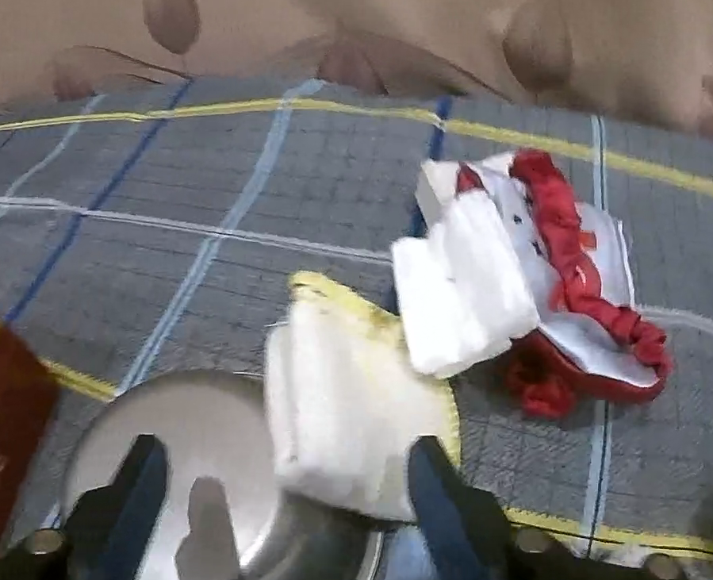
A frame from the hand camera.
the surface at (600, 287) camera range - 0.186 m
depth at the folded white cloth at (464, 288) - 0.159 m
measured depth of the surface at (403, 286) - 0.173 m
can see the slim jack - 0
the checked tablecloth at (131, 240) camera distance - 0.264 m
